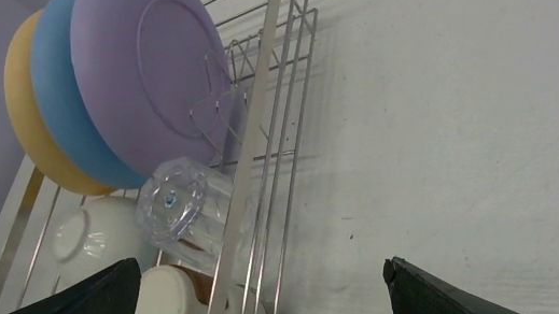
Looking through the camera, the blue plate at [72, 129] is about 34.3 cm away.
The side of the gripper that the white bowl at [100, 234] is on is the left.
The purple plate at [143, 32] lies roughly 25.3 cm from the fingertips.
Measured sideways from the fingers, the position of the blue plate at [72, 129] is 15.4 cm left.
Projected onto the approach axis, the distance from the fingertips to the white bowl at [100, 234] comes to 14.7 cm.
